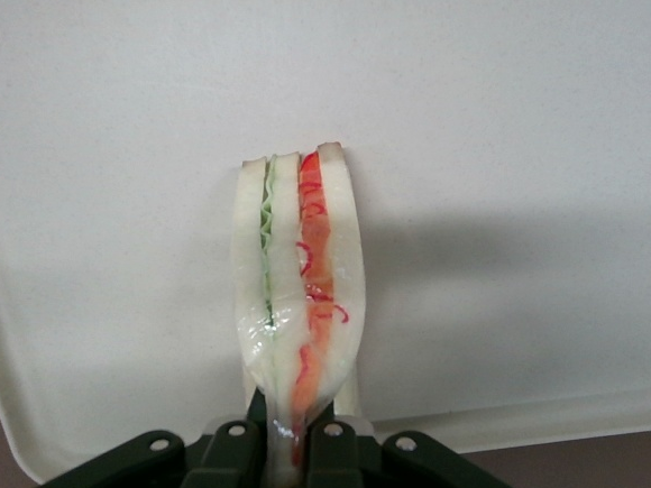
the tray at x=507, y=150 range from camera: 20.9 cm
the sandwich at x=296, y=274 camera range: 15.0 cm
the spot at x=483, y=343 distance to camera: 22.9 cm
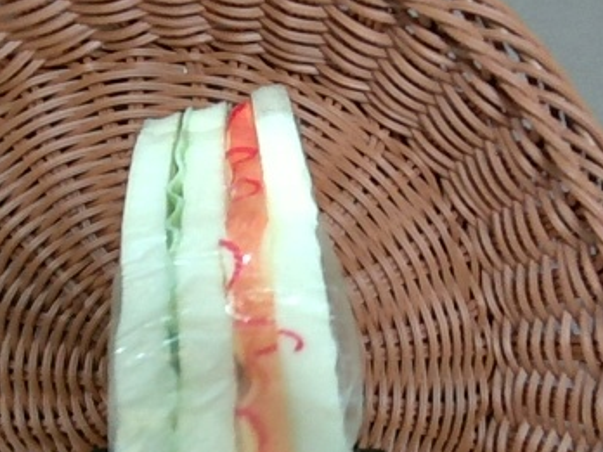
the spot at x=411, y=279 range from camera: 22.9 cm
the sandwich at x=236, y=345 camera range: 13.8 cm
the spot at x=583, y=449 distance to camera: 20.2 cm
